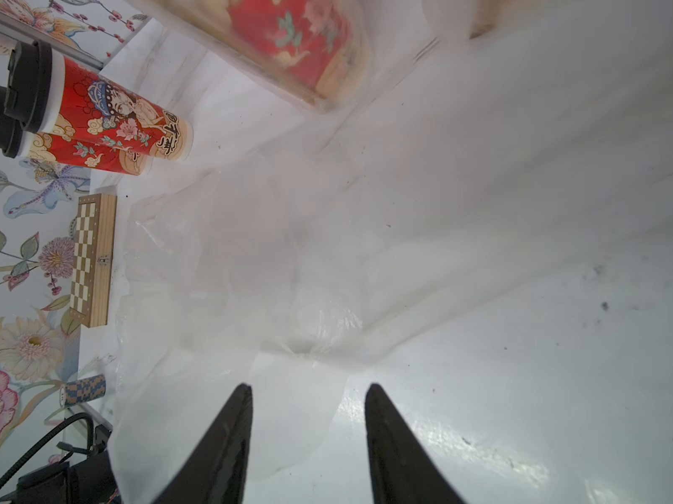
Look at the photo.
Query: point [461, 205] vs point [171, 148], which is further away
Result: Point [171, 148].
Query: point [421, 39] vs point [293, 464], which is further away
Result: Point [293, 464].
Query: point [240, 479] vs point [595, 457], which is further away
Result: Point [595, 457].
Query: Less than 8 centimeters from the camera: is that where point [618, 416] is?
Result: Nope.
Query: Give the 3D distance separating point [293, 464] and point [595, 457]. In centimeters, please.
Result: 22.7 centimeters.
